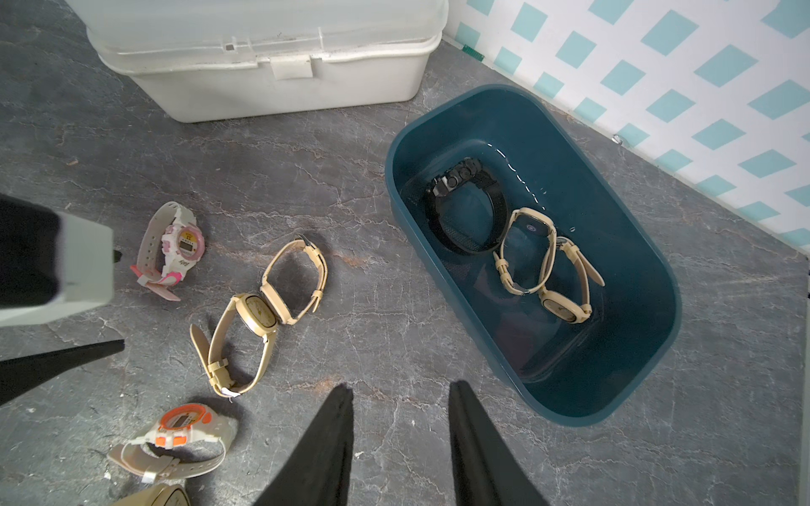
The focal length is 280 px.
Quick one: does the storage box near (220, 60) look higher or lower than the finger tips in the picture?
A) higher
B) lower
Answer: A) higher
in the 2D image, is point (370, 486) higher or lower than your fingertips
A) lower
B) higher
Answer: A) lower
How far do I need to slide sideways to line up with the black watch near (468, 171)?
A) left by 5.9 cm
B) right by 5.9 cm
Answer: B) right by 5.9 cm
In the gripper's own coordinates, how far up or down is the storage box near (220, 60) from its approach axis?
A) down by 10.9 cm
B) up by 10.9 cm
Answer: B) up by 10.9 cm
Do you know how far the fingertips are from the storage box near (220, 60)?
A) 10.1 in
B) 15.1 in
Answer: A) 10.1 in
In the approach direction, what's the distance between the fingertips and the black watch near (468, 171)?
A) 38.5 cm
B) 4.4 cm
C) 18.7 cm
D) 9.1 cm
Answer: C) 18.7 cm
